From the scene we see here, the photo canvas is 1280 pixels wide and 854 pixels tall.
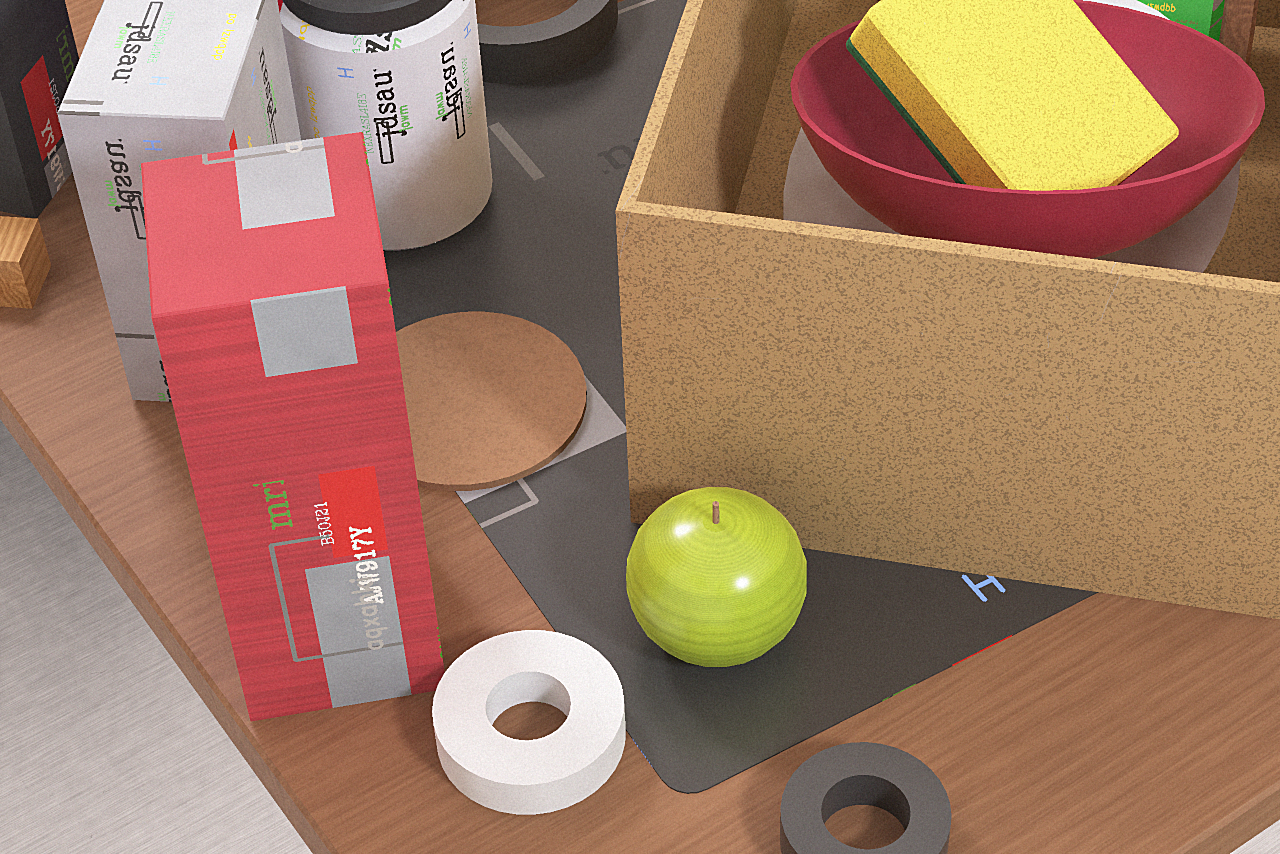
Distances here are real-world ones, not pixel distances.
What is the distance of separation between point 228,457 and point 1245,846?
1.209m

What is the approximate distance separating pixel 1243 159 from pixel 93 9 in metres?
0.579

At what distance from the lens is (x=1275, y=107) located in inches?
45.46

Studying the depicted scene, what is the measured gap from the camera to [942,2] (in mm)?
959

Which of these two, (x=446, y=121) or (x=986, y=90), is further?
(x=446, y=121)

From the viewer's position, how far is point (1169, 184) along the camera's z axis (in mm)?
921

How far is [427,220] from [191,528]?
18.7cm

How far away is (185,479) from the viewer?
1.016m

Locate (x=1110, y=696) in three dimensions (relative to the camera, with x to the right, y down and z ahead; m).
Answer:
(0.180, 0.103, 0.925)

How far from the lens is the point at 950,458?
3.026 feet

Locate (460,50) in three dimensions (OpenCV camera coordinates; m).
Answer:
(-0.077, -0.162, 1.045)

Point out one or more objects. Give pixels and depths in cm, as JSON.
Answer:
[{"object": "sponge", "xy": [1012, 91], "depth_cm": 95.6}]

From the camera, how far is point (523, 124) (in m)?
1.167

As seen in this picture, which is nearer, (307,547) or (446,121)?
(307,547)

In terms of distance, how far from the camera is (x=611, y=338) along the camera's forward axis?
106.5 centimetres

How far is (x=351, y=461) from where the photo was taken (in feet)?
2.740

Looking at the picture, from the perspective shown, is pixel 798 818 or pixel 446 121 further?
pixel 446 121

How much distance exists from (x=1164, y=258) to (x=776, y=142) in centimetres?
21.4
